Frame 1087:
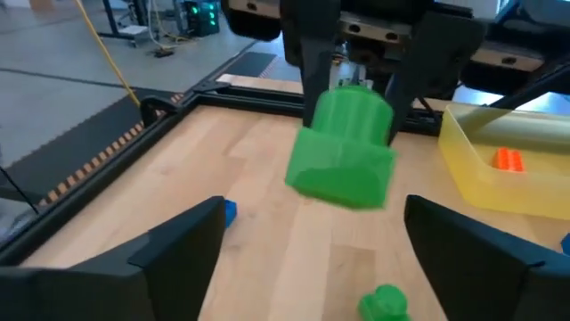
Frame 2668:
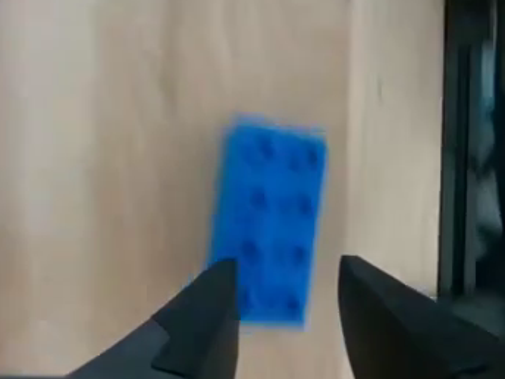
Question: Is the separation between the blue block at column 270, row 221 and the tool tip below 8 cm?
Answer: yes

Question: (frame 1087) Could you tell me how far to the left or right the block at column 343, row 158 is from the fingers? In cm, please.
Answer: The off-center distance of the block at column 343, row 158 from the gripper centerline is 0.7 cm right.

